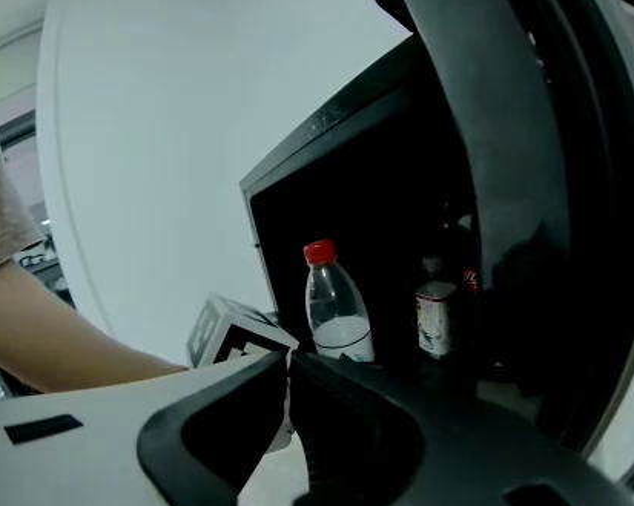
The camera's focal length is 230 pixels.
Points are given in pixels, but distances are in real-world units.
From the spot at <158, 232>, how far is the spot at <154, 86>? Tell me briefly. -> About 66.2cm apart.
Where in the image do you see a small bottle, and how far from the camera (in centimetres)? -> <435, 316>, 36.6cm
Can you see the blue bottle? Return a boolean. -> False
